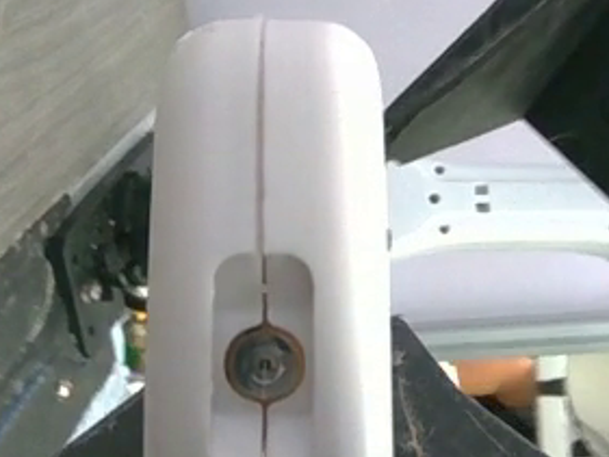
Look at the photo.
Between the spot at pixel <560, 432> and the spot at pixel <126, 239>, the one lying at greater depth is the spot at pixel <560, 432>.
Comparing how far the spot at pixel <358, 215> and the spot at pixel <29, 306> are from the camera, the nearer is the spot at pixel <358, 215>.
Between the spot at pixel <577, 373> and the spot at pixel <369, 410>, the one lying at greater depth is the spot at pixel <577, 373>.
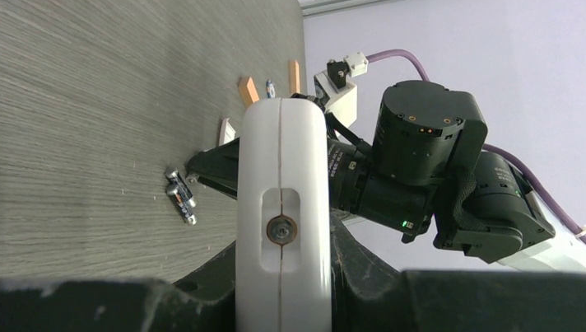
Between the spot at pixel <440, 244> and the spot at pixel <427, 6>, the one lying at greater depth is the spot at pixel <427, 6>.
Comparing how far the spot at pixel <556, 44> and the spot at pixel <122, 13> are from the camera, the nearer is the spot at pixel <122, 13>.
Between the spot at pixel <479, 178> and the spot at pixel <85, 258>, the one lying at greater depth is the spot at pixel <479, 178>.
